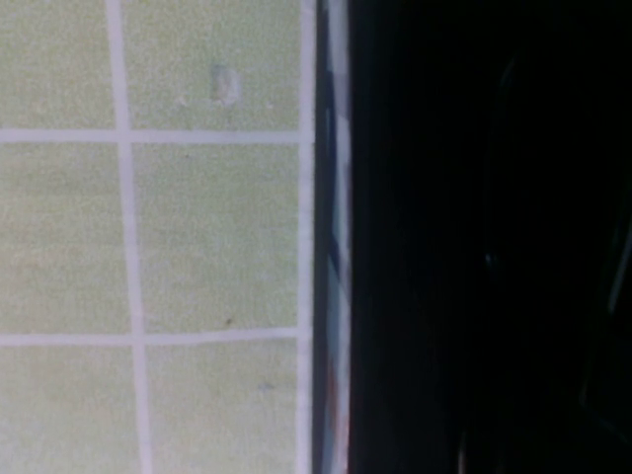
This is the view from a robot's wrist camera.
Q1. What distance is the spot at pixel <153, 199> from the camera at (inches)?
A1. The depth is 5.5 in.

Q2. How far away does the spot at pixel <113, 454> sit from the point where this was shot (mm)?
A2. 158 mm or so.

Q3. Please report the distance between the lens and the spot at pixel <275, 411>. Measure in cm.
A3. It's about 15.8 cm away.

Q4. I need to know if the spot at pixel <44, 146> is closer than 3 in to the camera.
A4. Nope.

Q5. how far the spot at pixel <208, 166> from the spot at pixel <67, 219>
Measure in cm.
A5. 3.5 cm or so.

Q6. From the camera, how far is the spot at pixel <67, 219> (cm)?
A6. Looks like 14.0 cm.

